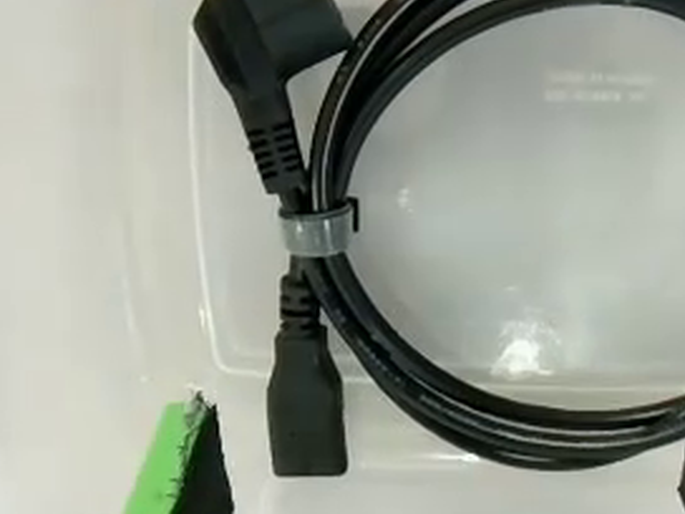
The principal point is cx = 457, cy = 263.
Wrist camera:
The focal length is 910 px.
Q: Where would the plug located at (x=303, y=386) be in the camera's coordinate system (x right, y down, z forward)? Give x, y, z in centimetres.
A: (-4.5, 3.6, 26.2)
